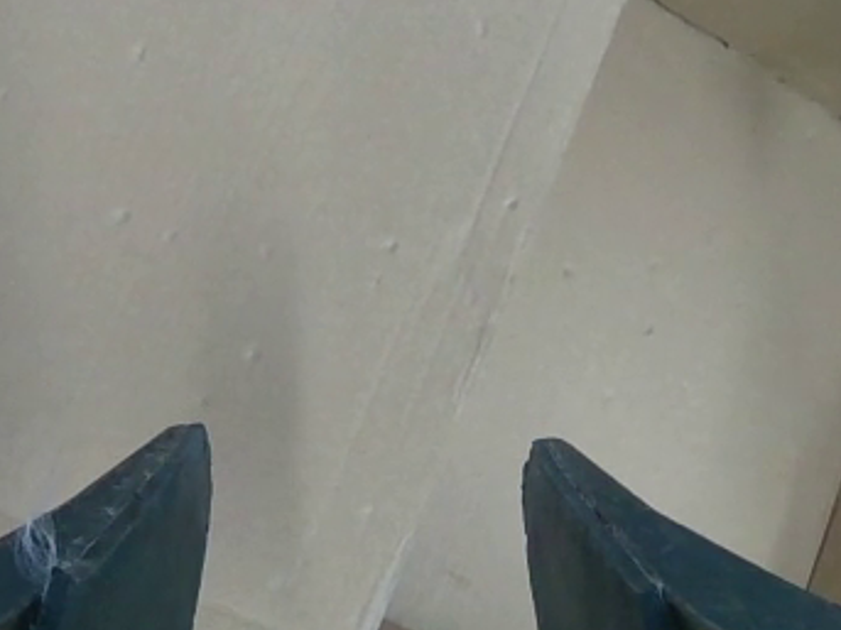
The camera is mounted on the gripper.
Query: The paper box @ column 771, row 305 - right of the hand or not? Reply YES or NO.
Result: YES.
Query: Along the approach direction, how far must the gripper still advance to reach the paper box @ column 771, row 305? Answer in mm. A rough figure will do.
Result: Around 162 mm.
